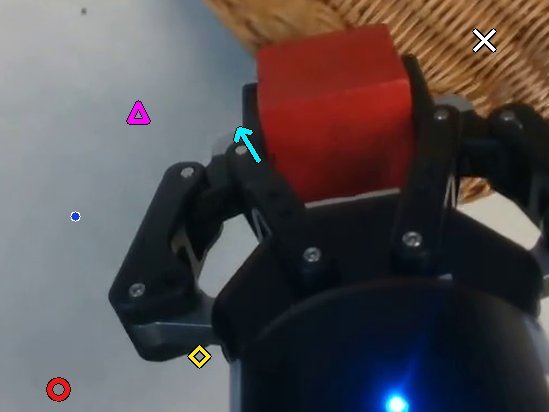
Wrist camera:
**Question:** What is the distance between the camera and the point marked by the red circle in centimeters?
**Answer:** The depth is 47.2 centimetres.

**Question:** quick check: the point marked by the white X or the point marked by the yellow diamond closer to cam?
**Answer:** The closer one is the point marked by the white X.

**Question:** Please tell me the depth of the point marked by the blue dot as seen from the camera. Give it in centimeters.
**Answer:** It's 40.7 centimetres away.

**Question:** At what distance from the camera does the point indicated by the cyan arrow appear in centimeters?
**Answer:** About 38.3 centimetres.

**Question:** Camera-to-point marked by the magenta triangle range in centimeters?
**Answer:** Roughly 37.6 centimetres from the viewpoint.

